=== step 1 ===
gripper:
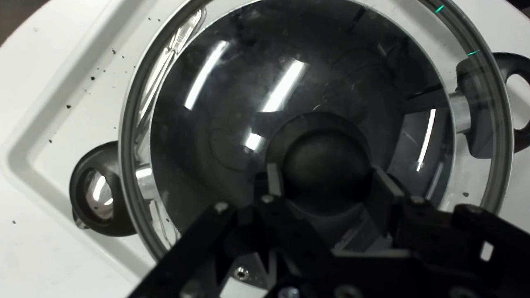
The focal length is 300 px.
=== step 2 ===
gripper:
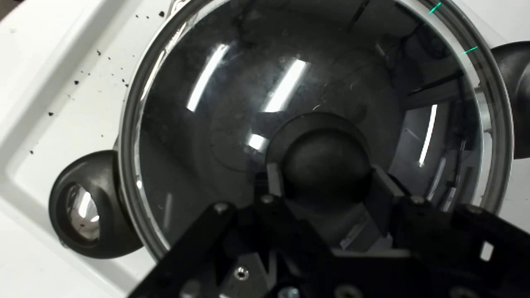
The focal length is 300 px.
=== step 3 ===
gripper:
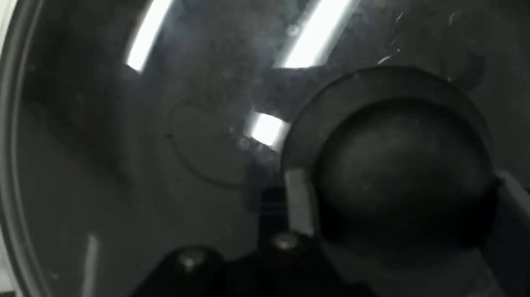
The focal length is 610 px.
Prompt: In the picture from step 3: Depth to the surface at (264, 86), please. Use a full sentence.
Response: From where the picture was taken, the surface at (264, 86) is about 211 millimetres away.

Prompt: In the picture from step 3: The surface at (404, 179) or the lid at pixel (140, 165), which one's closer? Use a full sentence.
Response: Between the lid at pixel (140, 165) and the surface at (404, 179), the lens is nearest to the surface at (404, 179).

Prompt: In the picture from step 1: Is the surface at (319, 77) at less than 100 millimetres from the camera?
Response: No.

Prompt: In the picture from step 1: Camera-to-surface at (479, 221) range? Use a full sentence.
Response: The depth of the surface at (479, 221) is 111 millimetres.

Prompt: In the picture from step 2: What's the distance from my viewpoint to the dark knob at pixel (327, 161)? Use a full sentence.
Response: The dark knob at pixel (327, 161) sits 161 millimetres from the camera.

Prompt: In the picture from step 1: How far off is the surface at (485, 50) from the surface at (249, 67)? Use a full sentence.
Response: The surface at (485, 50) lies at a distance from the surface at (249, 67) of about 153 millimetres.

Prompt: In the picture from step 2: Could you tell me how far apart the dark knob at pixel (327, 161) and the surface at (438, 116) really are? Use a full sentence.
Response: The distance of the dark knob at pixel (327, 161) from the surface at (438, 116) is about 101 millimetres.

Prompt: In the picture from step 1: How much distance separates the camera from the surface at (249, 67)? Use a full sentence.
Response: The depth at the surface at (249, 67) is 204 millimetres.

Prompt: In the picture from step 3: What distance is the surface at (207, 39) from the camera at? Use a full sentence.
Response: The estimated depth of the surface at (207, 39) from the camera is 212 millimetres.

